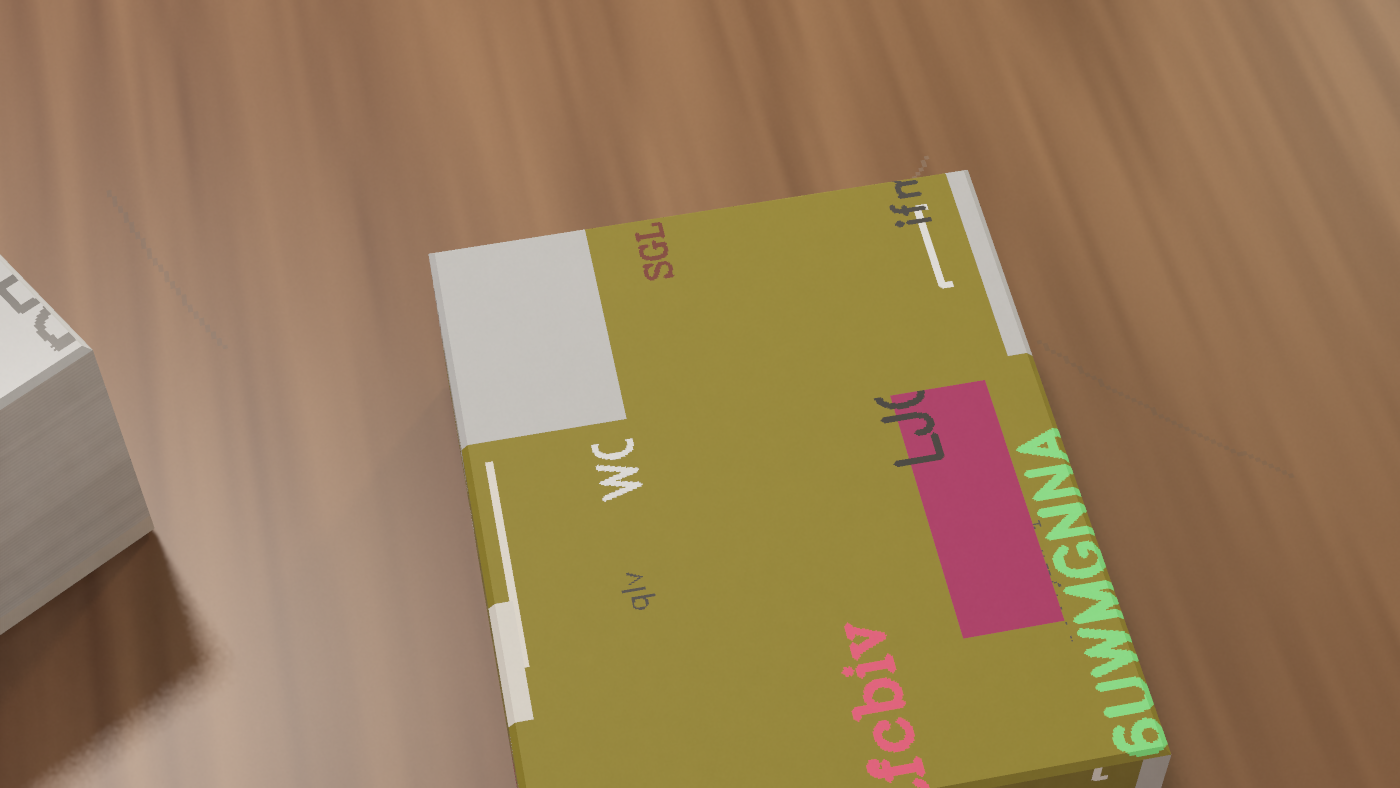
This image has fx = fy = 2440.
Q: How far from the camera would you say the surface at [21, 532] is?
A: Approx. 30.1 cm
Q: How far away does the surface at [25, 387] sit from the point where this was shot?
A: Approx. 28.6 cm
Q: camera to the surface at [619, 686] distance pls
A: Approx. 27.5 cm
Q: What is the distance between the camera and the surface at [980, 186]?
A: Approx. 35.6 cm
